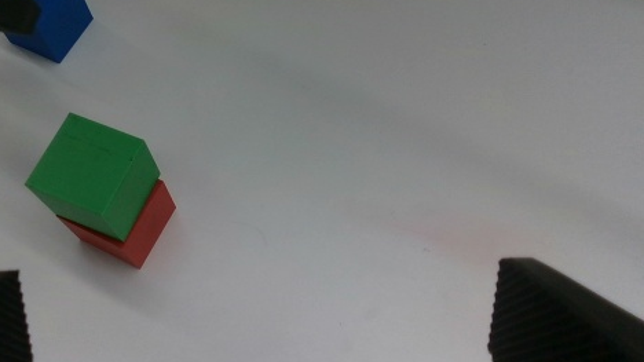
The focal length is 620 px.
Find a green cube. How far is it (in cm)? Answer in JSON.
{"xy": [94, 175], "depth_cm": 33.8}
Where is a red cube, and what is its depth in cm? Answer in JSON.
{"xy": [147, 230], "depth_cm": 39.7}
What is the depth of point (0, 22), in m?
0.388
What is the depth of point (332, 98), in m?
0.461
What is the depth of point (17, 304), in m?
0.110
